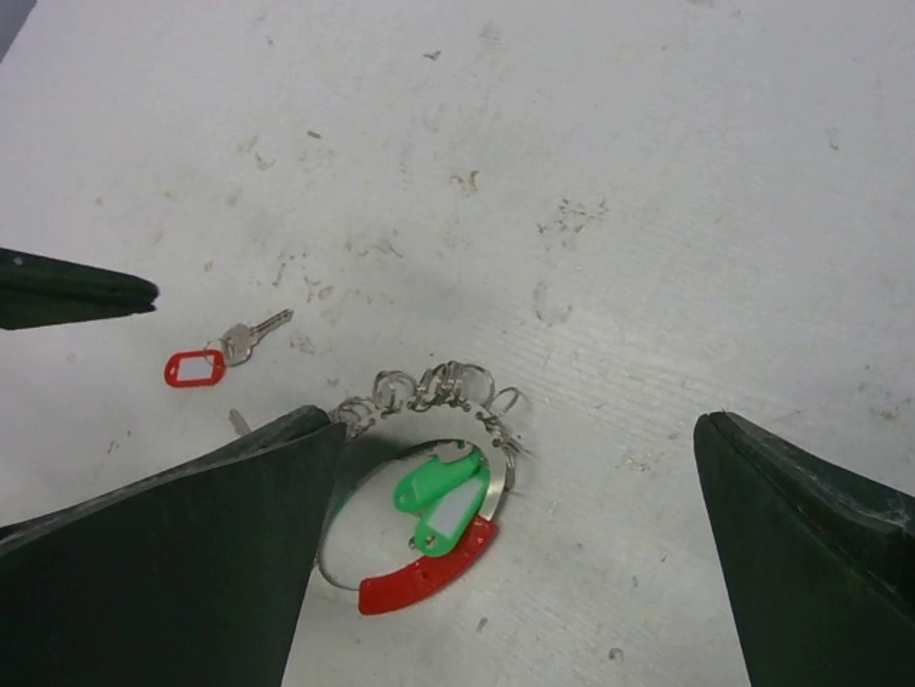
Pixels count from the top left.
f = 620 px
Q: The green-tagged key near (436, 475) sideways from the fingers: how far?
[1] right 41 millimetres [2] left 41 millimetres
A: [2]
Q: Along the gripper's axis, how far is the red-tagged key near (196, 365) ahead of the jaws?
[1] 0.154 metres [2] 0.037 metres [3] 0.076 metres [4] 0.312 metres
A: [1]
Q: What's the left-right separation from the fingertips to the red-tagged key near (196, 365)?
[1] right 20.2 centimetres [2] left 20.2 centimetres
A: [2]
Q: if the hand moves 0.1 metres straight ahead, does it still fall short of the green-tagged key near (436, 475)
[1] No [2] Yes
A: [1]
